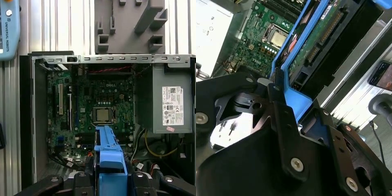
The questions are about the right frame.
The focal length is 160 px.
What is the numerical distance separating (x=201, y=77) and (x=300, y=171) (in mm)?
315

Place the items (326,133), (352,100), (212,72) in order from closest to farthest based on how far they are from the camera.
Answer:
1. (326,133)
2. (212,72)
3. (352,100)

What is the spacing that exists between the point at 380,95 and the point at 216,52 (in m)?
0.504

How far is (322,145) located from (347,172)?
0.066ft

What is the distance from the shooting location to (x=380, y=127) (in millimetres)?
1797

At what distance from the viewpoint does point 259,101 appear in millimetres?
104

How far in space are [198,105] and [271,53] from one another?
1.283 ft

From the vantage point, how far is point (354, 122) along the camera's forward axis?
23.90 inches

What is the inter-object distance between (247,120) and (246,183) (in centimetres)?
53.9

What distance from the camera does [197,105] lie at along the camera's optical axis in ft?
0.224

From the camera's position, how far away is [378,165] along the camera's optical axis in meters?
0.097

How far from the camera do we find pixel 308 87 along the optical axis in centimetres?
13.6

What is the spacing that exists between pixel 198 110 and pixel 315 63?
3.54 inches

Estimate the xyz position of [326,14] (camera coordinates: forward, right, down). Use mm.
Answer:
(128, 26, -66)

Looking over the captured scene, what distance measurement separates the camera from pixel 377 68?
0.486m

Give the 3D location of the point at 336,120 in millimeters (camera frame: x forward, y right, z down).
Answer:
(597, 153, 82)

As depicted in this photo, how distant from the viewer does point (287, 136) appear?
7.5cm

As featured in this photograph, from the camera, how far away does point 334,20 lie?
116 mm

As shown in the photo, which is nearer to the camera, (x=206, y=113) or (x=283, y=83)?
(x=206, y=113)

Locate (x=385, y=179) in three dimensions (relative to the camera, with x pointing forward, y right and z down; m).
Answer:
(0.089, 0.048, 0.043)

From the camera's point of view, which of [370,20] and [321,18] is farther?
[321,18]

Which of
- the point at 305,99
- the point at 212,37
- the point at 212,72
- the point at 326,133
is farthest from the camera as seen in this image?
the point at 212,72

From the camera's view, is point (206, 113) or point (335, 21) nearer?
point (206, 113)
